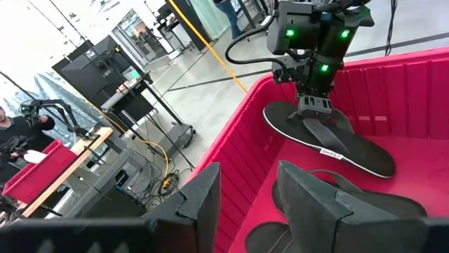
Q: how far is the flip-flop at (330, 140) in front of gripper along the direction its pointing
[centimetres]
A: 26.5 cm.
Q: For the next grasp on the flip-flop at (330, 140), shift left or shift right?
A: Right.
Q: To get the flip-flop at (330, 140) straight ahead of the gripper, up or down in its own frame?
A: Down.
